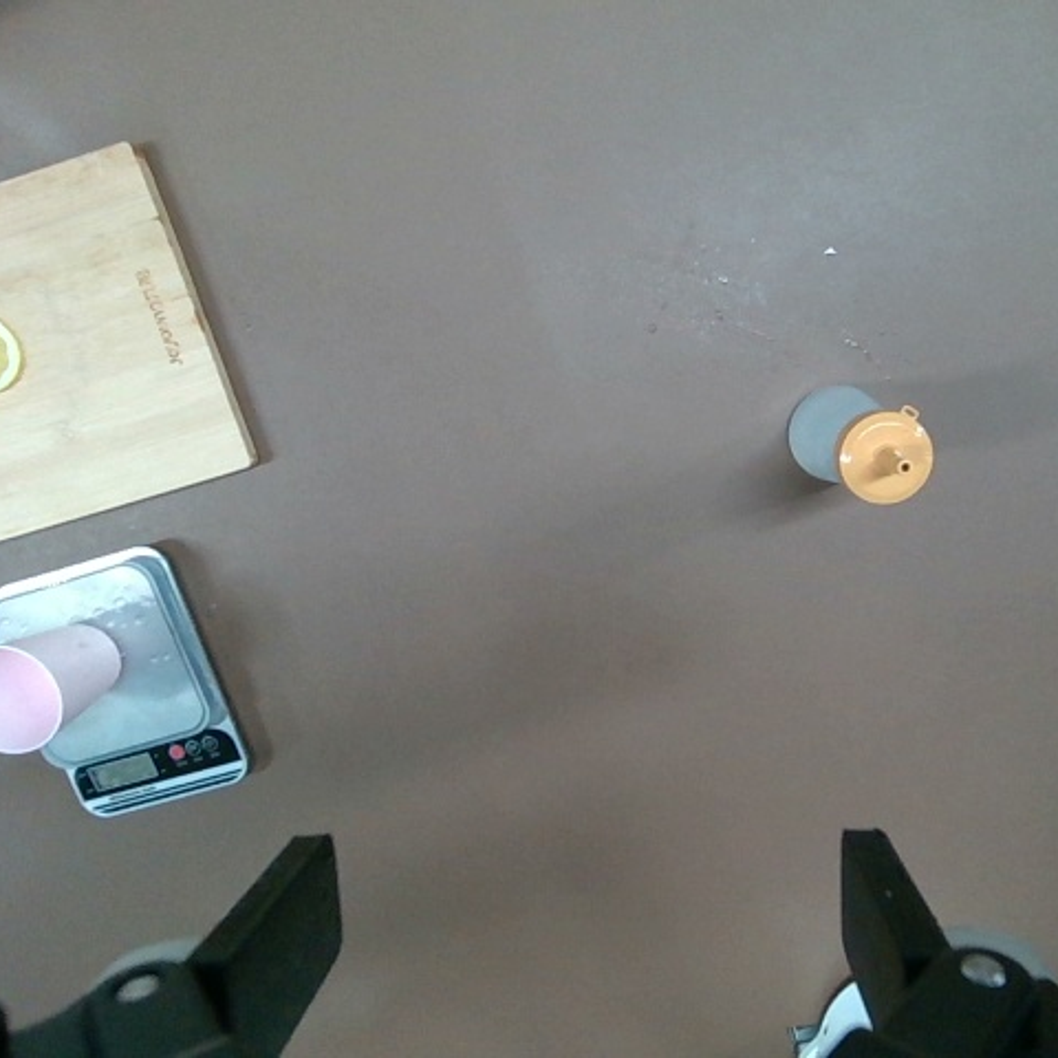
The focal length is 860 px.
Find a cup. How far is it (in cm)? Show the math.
Position in the image: (14, 693)
Edge pixels: (24, 641), (49, 739)
Size in the image = √((49 - 24)² + (739 - 641)²) = 101 px
Actual size ≈ 6.9 cm
Depth = focal length × actual size / size in the image = 860 × 6.9 / 101 = 58.8 cm
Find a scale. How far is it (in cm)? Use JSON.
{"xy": [162, 739], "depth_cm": 67.0}
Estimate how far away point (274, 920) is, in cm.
12.3
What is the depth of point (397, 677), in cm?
68.9
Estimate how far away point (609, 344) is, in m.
0.631
